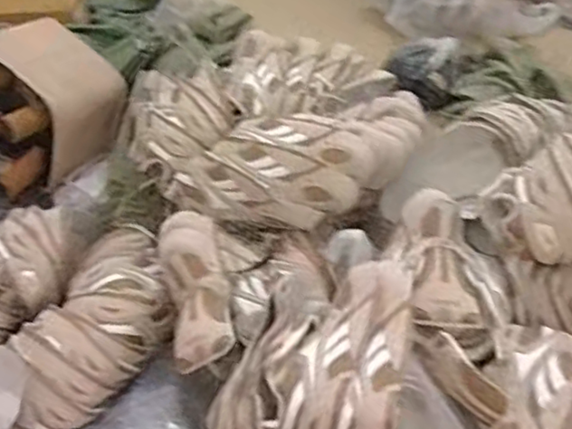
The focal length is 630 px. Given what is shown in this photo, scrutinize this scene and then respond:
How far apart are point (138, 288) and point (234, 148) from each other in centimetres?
28.0

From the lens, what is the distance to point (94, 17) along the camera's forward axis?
2241 millimetres

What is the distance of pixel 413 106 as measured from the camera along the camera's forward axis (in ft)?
4.071

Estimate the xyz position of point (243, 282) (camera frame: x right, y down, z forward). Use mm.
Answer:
(-60, 95, 873)

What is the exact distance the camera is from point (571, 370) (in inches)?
31.07

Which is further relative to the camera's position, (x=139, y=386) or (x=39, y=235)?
(x=39, y=235)

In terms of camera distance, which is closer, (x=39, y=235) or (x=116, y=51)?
(x=39, y=235)

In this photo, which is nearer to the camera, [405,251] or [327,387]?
[327,387]

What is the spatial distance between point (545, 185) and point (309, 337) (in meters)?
0.377

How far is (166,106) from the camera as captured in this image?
1.132m

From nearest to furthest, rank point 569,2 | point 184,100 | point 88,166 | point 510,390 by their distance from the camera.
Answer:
point 510,390
point 184,100
point 88,166
point 569,2

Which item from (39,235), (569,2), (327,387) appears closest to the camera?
(327,387)

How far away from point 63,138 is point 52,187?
0.114 meters

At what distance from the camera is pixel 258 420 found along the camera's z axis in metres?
0.718

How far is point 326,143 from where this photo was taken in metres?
1.049

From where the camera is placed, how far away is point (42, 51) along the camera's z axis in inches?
50.61

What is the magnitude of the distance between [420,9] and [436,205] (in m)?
1.215

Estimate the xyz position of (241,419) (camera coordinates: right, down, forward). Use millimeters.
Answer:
(-53, 240, 738)

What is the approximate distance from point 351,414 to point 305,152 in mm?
472

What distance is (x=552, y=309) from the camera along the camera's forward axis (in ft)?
2.933

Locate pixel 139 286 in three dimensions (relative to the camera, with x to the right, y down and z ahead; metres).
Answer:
(-0.218, 0.107, 0.934)

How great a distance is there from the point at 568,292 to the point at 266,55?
712 mm

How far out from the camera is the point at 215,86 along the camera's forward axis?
1166 mm
